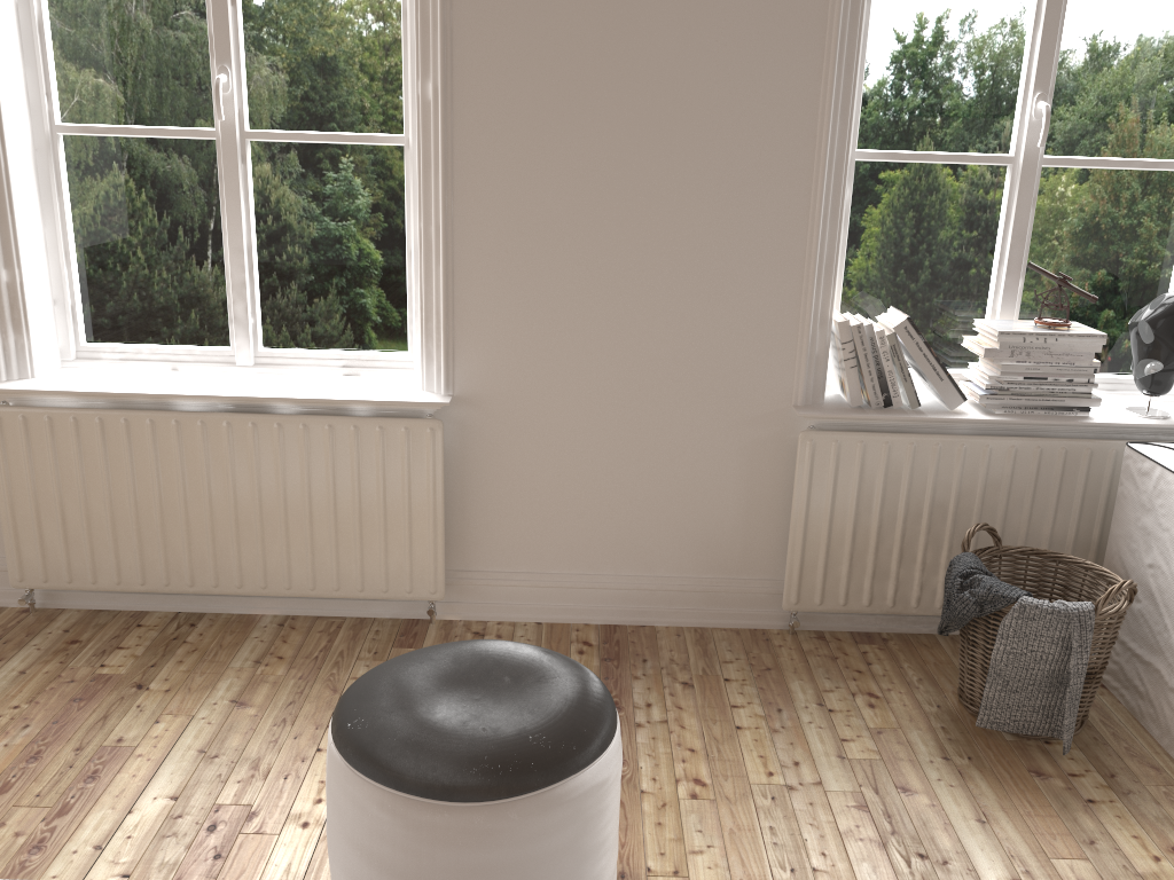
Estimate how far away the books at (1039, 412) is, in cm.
282.7
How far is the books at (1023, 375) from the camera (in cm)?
280.6
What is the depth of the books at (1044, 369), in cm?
279.6
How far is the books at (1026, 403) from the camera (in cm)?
282.0
